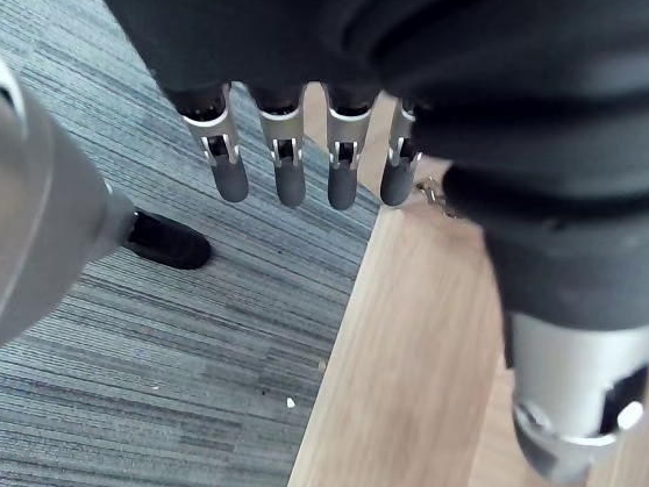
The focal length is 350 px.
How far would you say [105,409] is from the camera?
1.626 feet

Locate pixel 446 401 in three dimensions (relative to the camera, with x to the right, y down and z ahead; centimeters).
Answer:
(23.7, 30.7, 66.6)

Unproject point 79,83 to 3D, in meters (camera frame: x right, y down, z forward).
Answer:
(-0.349, -0.228, 0.525)

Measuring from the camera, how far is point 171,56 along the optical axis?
2.87 inches

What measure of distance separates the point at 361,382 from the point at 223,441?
0.800ft

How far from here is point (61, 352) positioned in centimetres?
48.1

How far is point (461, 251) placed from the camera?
2.327 ft

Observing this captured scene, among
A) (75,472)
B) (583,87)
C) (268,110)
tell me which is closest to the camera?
(583,87)

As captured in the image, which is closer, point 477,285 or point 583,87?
point 583,87

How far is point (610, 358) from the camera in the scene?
50mm

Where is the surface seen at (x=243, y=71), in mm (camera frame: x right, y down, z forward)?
(-16, -34, 72)

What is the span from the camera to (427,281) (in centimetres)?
66.8

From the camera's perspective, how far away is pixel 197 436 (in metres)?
0.544

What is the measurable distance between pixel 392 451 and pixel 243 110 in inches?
25.63

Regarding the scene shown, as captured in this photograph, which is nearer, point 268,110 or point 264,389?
point 268,110

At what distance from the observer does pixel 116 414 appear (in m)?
0.501

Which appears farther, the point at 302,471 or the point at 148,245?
the point at 302,471

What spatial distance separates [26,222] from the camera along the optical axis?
14.1 centimetres

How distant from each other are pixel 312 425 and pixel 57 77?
0.662 meters

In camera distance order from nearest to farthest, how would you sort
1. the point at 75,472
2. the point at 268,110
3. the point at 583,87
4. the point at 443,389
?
the point at 583,87, the point at 268,110, the point at 75,472, the point at 443,389

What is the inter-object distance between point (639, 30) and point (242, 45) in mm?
57

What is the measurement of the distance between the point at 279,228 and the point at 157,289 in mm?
221

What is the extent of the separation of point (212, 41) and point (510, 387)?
0.794m
